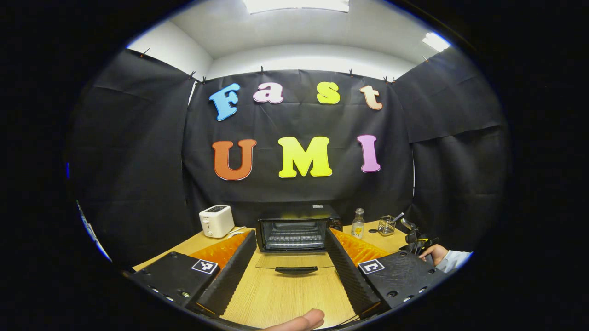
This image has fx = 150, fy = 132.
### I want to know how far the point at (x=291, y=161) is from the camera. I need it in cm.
90.9cm

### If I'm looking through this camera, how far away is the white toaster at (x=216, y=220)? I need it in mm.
599mm

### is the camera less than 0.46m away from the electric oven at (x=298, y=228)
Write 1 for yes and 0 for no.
0

